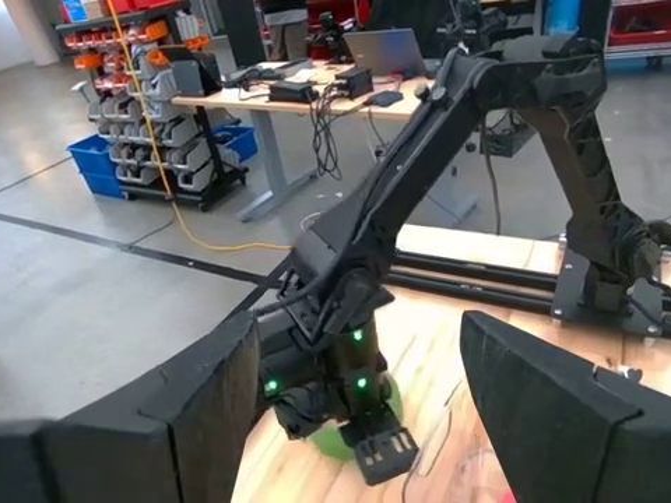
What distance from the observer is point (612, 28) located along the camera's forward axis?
376.2cm

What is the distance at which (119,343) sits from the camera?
2.117m

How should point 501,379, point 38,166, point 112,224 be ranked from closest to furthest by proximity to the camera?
point 501,379 → point 112,224 → point 38,166

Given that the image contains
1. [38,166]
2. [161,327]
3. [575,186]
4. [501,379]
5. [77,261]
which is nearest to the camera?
[501,379]

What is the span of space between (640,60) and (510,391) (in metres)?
5.044

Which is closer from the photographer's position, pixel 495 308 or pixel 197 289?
pixel 495 308

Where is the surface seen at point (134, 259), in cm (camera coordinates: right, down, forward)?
(-122.7, 4.7, 272.8)

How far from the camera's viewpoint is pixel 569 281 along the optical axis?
26.15 inches

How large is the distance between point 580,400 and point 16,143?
633.5 cm

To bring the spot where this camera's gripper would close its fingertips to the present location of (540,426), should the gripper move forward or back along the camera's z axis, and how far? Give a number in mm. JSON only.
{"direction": "back", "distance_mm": 35}

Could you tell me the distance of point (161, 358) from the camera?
6.502 ft

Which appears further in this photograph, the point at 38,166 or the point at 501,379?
the point at 38,166

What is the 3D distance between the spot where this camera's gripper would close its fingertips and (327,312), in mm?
253

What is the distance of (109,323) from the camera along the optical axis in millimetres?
2252

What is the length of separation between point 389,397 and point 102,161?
3.547 metres

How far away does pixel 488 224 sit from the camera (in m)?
2.405

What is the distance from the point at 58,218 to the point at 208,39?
1.864 meters

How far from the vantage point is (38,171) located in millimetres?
4346

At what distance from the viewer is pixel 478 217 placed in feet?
8.101

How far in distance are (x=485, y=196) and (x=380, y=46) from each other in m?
1.082

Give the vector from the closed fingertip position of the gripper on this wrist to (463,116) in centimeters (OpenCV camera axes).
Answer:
(9.6, -12.9, 25.8)

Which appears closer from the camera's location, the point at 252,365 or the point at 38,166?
the point at 252,365

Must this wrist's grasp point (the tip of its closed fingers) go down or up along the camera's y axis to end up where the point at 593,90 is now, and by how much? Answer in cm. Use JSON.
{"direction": "up", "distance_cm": 15.9}

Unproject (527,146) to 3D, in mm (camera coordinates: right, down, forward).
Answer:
(1298, -714, 3090)

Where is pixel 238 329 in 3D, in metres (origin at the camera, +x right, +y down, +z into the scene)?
(-0.020, 0.016, 0.094)

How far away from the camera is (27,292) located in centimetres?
261.4

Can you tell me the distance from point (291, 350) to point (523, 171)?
278.8cm
